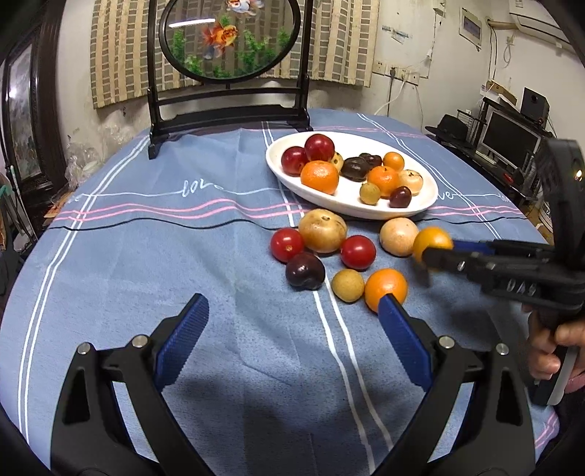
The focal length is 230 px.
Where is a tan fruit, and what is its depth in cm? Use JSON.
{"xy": [322, 230], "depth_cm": 19.7}
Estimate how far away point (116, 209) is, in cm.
22.7
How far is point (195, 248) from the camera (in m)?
0.199
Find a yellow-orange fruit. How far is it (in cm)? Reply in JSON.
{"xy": [431, 240], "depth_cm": 16.4}
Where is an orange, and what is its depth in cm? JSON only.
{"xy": [385, 287], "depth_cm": 15.3}
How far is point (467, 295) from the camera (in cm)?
17.2
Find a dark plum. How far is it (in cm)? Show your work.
Position in the image: (305, 271)
Edges: (285, 271), (325, 271)
Apparent size = 325 − 285 = 40 px
Physical size ≈ 3.2 cm
Depth = focal length × physical size ÷ apparent size = 230 × 3.2 ÷ 40 = 18.4 cm
